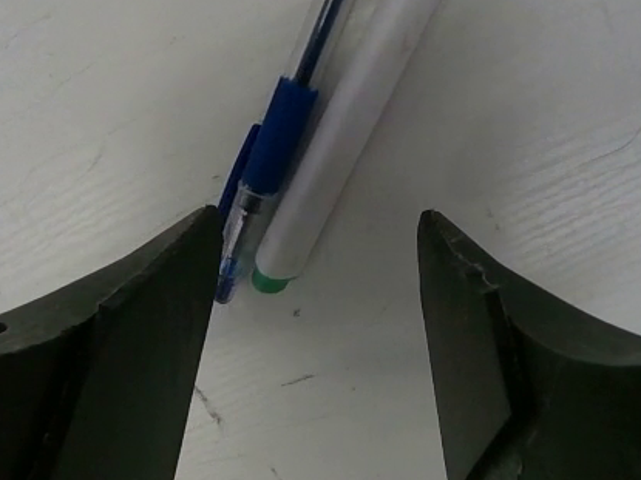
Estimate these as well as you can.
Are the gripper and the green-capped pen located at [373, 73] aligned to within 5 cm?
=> yes
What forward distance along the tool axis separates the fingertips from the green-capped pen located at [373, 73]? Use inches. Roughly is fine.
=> 1 in from the fingertips.
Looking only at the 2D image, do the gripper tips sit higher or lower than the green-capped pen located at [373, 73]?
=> The gripper tips are lower in the 2D image.
